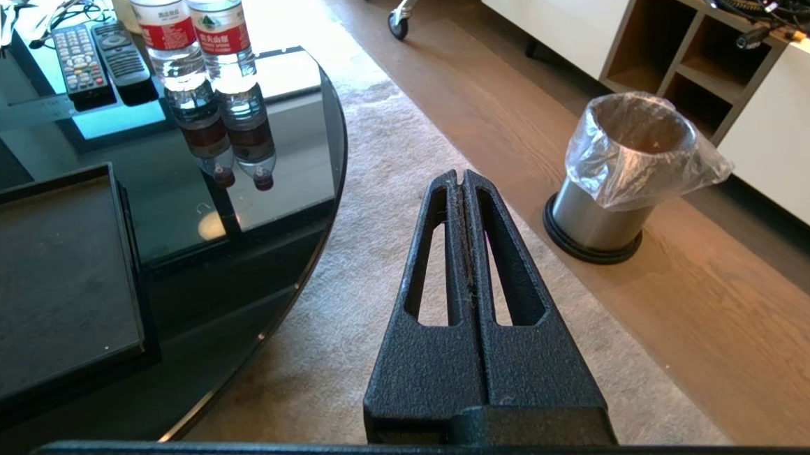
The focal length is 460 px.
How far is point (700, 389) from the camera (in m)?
0.836
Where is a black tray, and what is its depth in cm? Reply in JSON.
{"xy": [42, 280], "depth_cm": 37.8}
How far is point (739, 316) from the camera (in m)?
0.943
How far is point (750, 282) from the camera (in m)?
1.002
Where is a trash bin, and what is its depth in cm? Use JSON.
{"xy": [623, 176], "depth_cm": 79.2}
